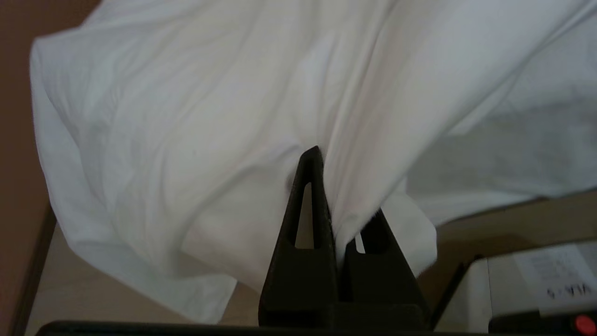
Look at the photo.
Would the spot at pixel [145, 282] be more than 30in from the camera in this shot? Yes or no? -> No
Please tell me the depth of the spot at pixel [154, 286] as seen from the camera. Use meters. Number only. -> 0.446
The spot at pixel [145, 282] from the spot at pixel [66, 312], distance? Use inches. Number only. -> 30.7
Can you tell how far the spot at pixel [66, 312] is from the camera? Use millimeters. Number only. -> 952
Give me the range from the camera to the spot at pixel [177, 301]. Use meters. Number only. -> 0.462
